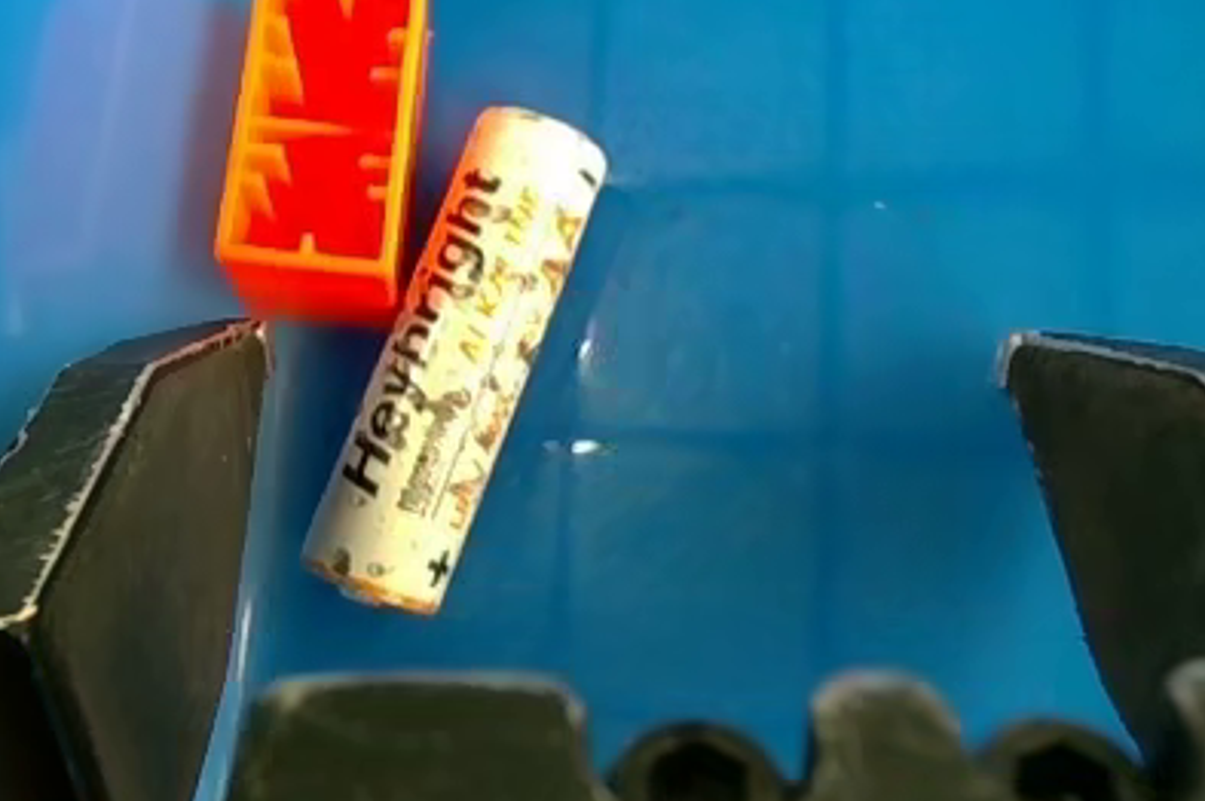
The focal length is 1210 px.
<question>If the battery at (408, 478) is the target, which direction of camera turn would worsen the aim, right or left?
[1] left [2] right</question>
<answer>2</answer>
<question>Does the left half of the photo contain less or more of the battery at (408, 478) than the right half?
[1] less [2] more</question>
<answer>2</answer>
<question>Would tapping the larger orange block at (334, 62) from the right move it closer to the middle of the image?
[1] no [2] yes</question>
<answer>1</answer>
